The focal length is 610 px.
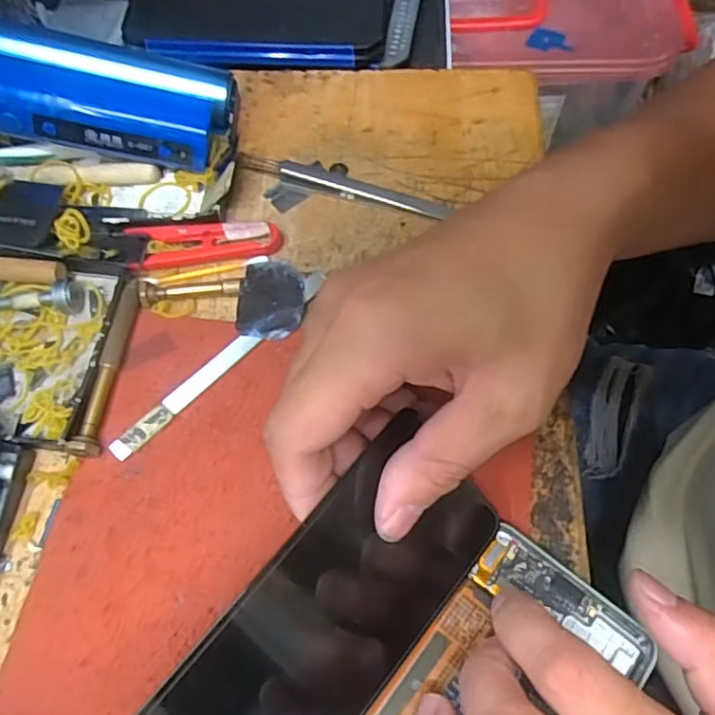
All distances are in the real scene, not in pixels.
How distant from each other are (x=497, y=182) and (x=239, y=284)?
15.3 centimetres

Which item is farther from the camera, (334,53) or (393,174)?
(334,53)

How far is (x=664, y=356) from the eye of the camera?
0.47 metres

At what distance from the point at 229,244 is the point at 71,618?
186mm

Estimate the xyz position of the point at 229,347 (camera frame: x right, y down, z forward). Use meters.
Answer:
(-0.061, -0.005, 0.291)

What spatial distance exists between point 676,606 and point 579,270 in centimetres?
12.3

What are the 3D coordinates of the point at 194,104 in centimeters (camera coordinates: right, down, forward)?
(-8.8, -13.7, 33.0)

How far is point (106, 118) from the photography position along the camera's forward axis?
0.31 m

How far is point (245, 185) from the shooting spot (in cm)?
34.3

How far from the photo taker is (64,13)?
51.4 cm

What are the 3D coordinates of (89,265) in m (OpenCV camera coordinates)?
(-0.136, -0.047, 0.309)

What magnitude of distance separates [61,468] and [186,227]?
13.4 centimetres

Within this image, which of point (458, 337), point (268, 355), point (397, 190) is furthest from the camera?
point (397, 190)

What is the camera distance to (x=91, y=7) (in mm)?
505

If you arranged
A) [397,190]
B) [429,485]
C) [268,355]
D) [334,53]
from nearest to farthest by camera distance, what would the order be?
[429,485] → [268,355] → [397,190] → [334,53]

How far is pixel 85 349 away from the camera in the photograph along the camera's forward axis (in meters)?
0.30

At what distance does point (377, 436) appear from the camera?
20.9 cm

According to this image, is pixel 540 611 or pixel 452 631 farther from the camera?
pixel 452 631

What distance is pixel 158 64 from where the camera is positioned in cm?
33.2

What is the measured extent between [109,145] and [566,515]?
0.945 ft

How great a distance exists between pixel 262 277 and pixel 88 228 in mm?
97

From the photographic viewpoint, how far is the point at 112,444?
0.884ft

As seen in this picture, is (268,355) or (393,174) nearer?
(268,355)
